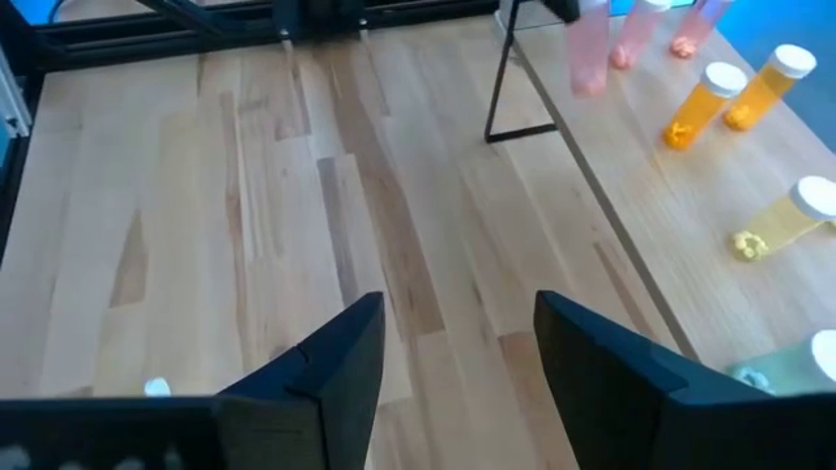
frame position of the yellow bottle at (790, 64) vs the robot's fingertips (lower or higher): higher
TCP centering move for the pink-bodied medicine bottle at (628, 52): 16.8 cm to the right; 7.6 cm up
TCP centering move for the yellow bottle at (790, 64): 24.1 cm to the right; 6.5 cm up
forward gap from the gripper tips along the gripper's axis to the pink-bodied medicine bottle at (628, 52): 31.0 cm
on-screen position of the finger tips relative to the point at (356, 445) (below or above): above
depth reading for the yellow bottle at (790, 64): 28.9 cm
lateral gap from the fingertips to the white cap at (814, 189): 20.6 cm to the right
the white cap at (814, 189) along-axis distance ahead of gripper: 13.3 cm
